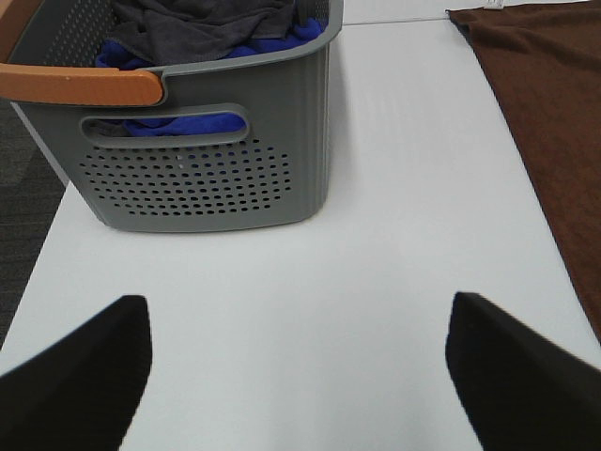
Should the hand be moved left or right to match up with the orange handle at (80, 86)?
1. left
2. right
1. left
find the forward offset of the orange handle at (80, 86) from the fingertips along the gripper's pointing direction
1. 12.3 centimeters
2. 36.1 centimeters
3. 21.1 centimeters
3. 21.1 centimeters
